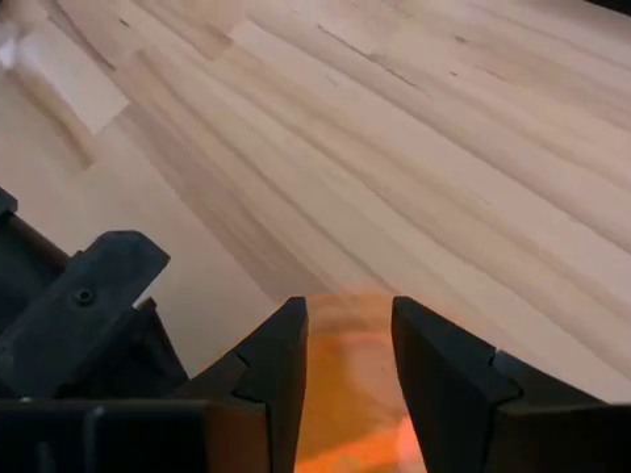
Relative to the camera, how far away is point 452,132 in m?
0.257

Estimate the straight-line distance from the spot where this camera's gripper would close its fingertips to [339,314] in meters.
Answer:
0.125

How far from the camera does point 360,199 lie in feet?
0.841

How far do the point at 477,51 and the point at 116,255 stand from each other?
252 millimetres

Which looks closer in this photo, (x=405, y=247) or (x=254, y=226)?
(x=405, y=247)

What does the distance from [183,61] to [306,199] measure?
0.184 metres

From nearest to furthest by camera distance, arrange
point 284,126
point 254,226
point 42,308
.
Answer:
point 42,308
point 254,226
point 284,126

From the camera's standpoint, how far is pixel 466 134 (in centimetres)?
25.4

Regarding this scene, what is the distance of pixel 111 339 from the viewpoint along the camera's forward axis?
136 mm

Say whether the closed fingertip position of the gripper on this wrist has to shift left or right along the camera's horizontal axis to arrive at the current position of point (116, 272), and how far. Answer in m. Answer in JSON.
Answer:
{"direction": "left", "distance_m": 0.075}

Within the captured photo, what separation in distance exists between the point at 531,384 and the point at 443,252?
170 mm

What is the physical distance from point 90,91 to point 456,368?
0.406 metres

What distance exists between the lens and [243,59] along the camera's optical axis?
13.16 inches

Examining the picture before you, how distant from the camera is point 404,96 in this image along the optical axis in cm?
27.8

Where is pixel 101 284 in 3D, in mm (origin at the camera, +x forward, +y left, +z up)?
(135, 68, -15)

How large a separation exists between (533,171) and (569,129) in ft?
0.110

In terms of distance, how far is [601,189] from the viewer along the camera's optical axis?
0.720 ft

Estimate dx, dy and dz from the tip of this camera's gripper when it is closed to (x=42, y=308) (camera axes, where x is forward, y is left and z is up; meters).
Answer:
(0.017, 0.092, -0.002)

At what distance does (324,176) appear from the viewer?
0.884 ft

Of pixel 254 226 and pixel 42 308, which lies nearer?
pixel 42 308

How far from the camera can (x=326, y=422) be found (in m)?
0.211

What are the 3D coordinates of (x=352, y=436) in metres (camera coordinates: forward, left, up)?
(0.205, -0.018, -0.097)

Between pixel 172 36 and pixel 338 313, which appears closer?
pixel 338 313

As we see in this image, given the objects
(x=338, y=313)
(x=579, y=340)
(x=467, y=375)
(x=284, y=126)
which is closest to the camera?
(x=467, y=375)

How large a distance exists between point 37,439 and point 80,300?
0.353ft

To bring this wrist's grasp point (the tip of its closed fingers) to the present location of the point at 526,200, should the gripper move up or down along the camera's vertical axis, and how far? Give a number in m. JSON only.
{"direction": "up", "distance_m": 0.039}

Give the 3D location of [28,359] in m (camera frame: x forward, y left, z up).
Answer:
(0.119, 0.081, -0.035)
